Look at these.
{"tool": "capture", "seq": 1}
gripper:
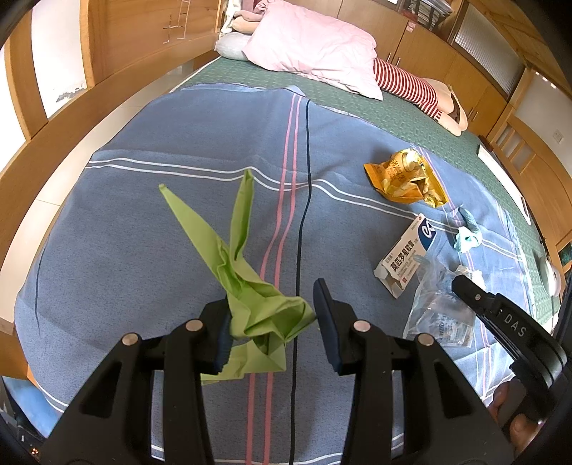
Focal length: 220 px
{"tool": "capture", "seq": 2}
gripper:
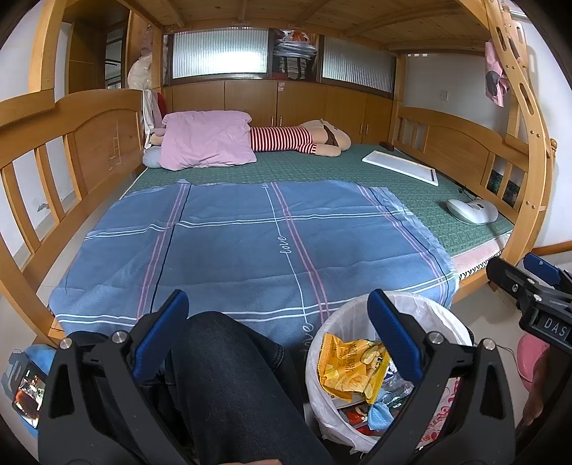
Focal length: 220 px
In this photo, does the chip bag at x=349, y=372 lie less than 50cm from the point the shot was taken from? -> yes
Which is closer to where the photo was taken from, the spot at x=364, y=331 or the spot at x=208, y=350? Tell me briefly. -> The spot at x=208, y=350, it seems.
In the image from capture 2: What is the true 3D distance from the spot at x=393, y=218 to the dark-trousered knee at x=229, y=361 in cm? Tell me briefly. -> Roughly 64.7cm.
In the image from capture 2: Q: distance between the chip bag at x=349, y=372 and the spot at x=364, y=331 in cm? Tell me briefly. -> Roughly 11.4cm.
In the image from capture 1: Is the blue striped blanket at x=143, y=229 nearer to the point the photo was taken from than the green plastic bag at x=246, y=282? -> no
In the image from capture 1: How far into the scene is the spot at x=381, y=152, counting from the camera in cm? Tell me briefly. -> About 37.2cm from the camera.
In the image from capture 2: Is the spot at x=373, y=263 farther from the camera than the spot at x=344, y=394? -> yes
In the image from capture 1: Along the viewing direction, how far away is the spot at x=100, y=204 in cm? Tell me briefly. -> I'd estimate 20.0cm.
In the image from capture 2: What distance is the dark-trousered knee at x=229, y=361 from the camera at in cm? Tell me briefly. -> 20.6cm, roughly.
